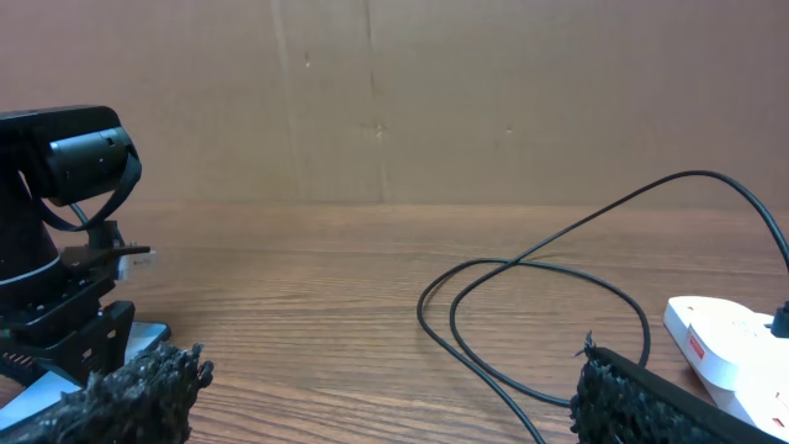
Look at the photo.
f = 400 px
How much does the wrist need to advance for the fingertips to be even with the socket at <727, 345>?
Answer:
136 millimetres
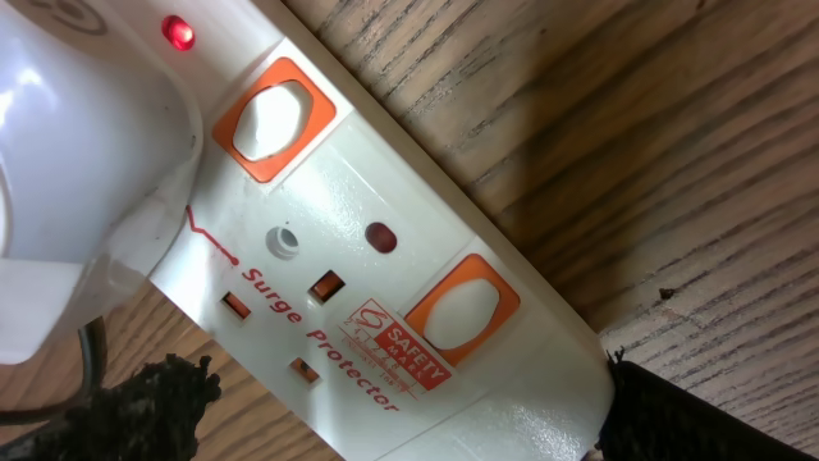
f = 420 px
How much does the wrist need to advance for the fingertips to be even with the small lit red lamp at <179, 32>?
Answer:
16 millimetres
